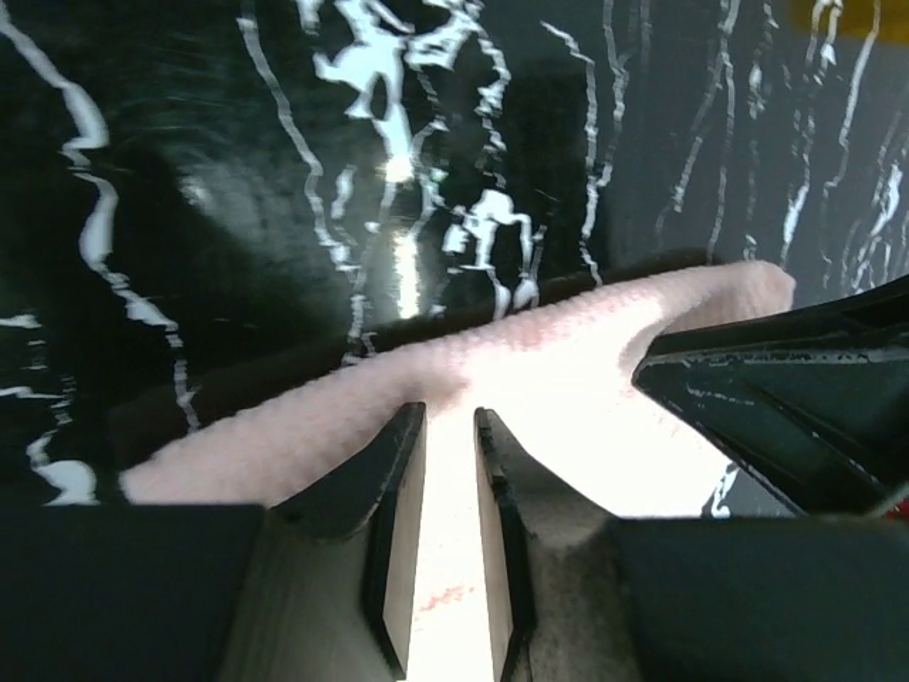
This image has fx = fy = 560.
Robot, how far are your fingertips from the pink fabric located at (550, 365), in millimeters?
42
